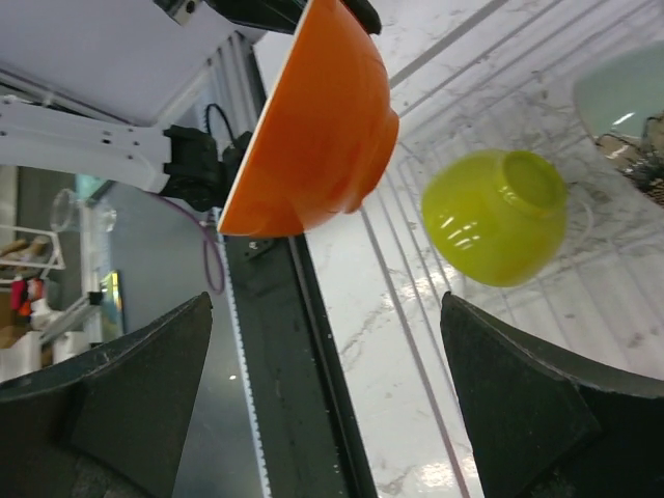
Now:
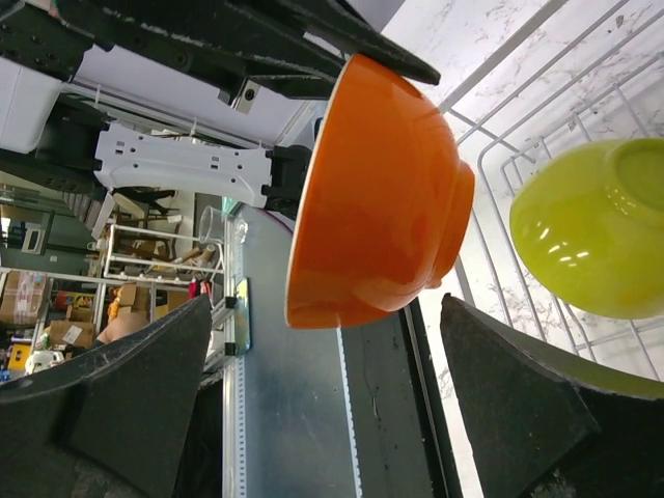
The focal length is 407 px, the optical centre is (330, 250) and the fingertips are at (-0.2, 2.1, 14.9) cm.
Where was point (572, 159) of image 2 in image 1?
[470, 162]
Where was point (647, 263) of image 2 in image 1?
[521, 243]
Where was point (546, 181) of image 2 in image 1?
[451, 178]
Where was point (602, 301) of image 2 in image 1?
[487, 273]
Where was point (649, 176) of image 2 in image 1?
[526, 179]
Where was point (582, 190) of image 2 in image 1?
[479, 186]
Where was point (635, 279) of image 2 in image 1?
[513, 255]
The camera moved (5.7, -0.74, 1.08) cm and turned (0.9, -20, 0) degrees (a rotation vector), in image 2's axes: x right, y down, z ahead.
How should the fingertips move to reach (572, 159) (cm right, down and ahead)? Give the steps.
In image 1: (470, 162)
Lens distortion: small
Without the rotation = (470, 162) rotated by (-0.9, 20, 0) degrees = (658, 151)
Disparity in x = 658 - 572 = 86 px
Pixels from centre = 658 - 330 = 328 px
Depth = (focal length * move right - pixels from centre * move ahead) / disparity = (407 * 5.7 - 328 * 1.08) / 86 = (2319.9 - 354.24) / 86 = 1965.66 / 86 = 22.9 cm
Right of the camera ≈ 13.8 cm
Down from the camera ≈ -5.2 cm
From the fingertips = (right, down, depth) - fingertips = (13.8, -5.2, 22.9) - (-0.2, 2.1, 14.9) = (14.0, -7.3, 8.0) cm
Between the fingers? no
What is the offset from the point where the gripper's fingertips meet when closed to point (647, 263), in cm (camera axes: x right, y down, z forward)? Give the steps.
In image 1: (521, 243)
Lens distortion: small
Without the rotation = (521, 243) rotated by (-0.9, 20, 0) degrees = (739, 248)
Disparity in x = 739 - 647 = 92 px
Pixels from centre = 739 - 330 = 409 px
Depth = (focal length * move right - pixels from centre * move ahead) / disparity = (407 * 5.7 - 409 * 1.08) / 92 = (2319.9 - 441.72) / 92 = 1878.18 / 92 = 20.4 cm
Right of the camera ≈ 16.2 cm
Down from the camera ≈ 0.7 cm
From the fingertips = (right, down, depth) - fingertips = (16.2, 0.7, 20.4) - (-0.2, 2.1, 14.9) = (16.4, -1.4, 5.5) cm
Between the fingers? no
